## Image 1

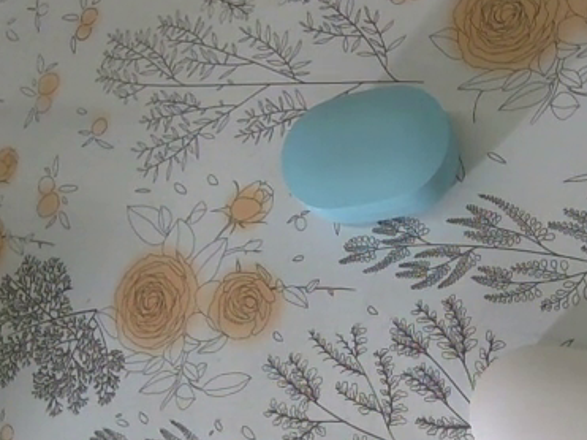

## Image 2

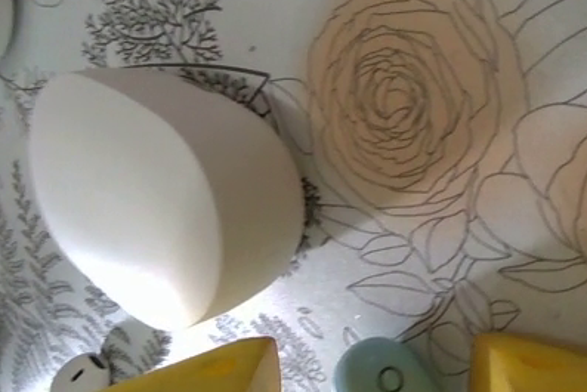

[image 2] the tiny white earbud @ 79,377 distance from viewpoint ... 15.8 cm
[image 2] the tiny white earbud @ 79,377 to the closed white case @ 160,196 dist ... 9.9 cm
